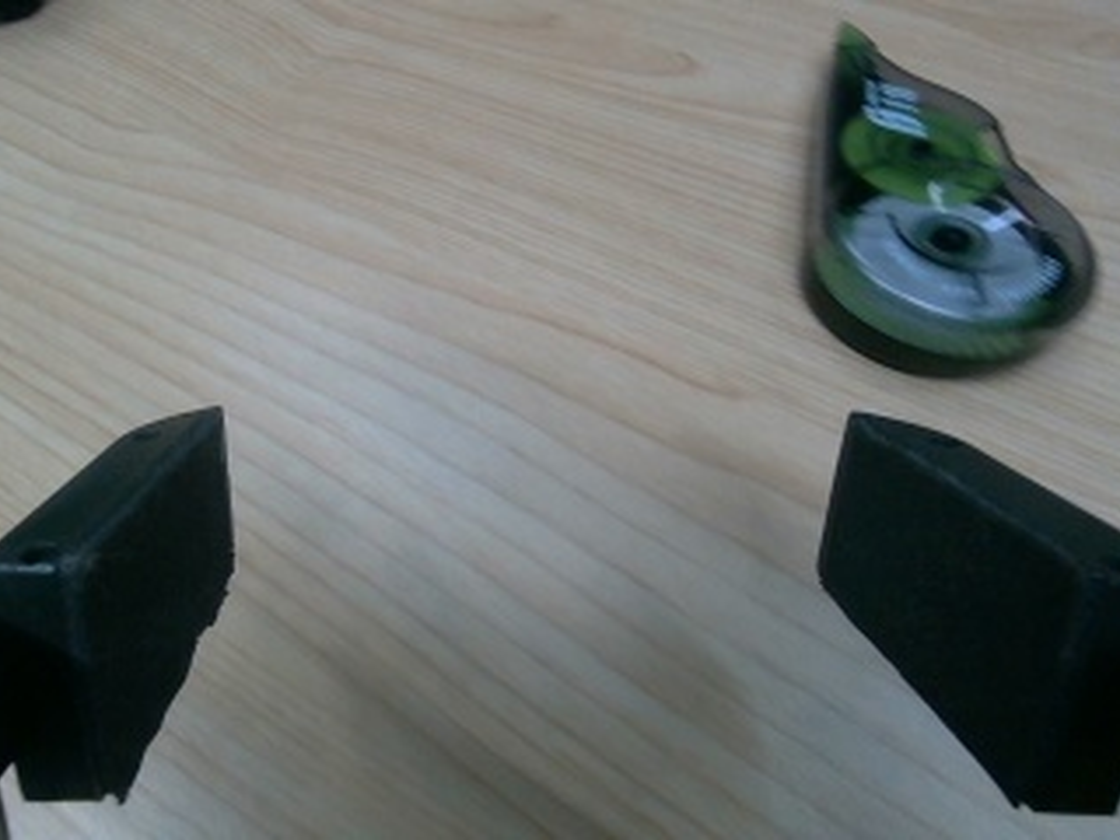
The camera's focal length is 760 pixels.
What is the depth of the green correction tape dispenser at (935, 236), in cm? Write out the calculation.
Physical size ≈ 5.6 cm
Endpoints: (816, 163), (1067, 317)
Size in the image = sqrt((1067 - 816)^2 + (317 - 163)^2) = 294 px
Distance = focal length * physical size / size in the image = 760 * 5.6 / 294 = 14.5 cm
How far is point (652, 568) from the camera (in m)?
0.126
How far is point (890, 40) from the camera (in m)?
0.202
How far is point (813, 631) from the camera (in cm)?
11.9
